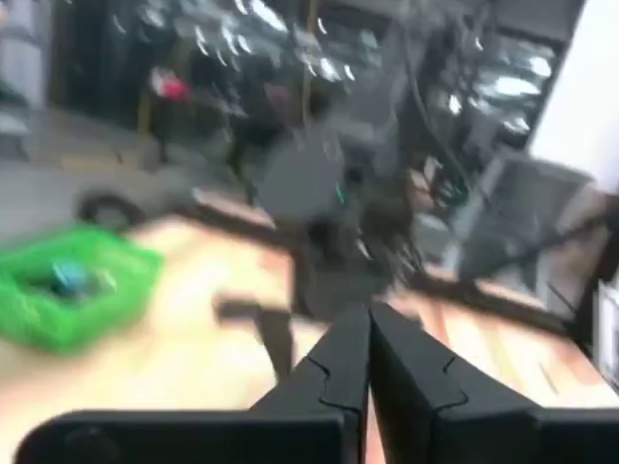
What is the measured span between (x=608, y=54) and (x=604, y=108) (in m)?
0.438

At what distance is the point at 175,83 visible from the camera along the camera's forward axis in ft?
14.481

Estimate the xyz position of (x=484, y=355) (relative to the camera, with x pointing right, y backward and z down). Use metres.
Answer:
(0.237, -0.567, 0.166)

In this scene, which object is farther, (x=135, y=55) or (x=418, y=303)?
(x=135, y=55)

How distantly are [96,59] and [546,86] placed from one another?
432.6cm

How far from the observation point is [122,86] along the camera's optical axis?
14.841 ft

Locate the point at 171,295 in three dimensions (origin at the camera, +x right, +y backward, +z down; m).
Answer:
(-0.162, -0.517, 0.075)

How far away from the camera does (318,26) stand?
4.051m

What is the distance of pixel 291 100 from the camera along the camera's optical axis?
165.86 inches

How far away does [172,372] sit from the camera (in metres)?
0.385

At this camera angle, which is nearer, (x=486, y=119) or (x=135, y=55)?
(x=486, y=119)

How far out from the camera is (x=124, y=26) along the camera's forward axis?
4.370 meters

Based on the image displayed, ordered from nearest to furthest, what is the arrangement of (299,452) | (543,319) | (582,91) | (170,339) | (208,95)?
(299,452), (170,339), (543,319), (582,91), (208,95)

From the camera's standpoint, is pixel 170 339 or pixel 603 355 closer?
pixel 170 339

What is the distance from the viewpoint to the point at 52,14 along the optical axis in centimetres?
441.3

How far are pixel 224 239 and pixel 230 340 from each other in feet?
1.016

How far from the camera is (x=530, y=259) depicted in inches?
28.73

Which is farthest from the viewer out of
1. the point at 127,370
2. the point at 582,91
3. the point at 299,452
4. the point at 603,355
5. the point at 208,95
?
the point at 208,95

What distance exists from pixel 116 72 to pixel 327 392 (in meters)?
5.118

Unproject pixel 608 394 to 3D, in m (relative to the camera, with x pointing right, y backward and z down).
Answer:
(0.400, -0.550, 0.217)

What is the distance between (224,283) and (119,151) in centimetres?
460.2

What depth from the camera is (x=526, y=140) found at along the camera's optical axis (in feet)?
12.505

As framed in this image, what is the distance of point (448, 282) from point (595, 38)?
381.4cm
